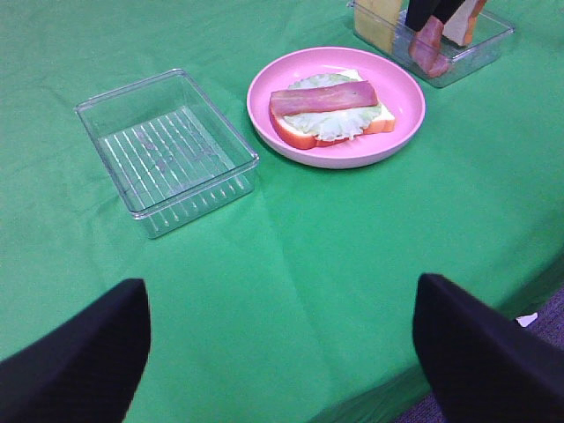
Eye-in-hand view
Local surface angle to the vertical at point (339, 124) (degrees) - 81°
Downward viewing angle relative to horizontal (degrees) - 52°
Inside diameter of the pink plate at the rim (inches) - 7.9 inches
